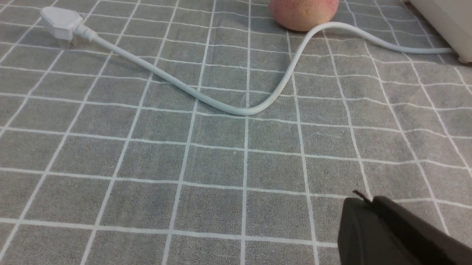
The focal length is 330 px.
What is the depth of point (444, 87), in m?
0.367
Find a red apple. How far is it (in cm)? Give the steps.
Location: (299, 14)
Opposite edges: (272, 15), (333, 15)
Size in pixels = 333 - 272 = 61 px
Actual size: about 7.3 cm
Depth = focal length * actual size / size in pixels = 330 * 7.3 / 61 = 39.5 cm
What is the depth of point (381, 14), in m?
0.484
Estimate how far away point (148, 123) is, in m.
0.285
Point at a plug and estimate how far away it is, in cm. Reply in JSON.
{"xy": [61, 19], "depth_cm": 32.2}
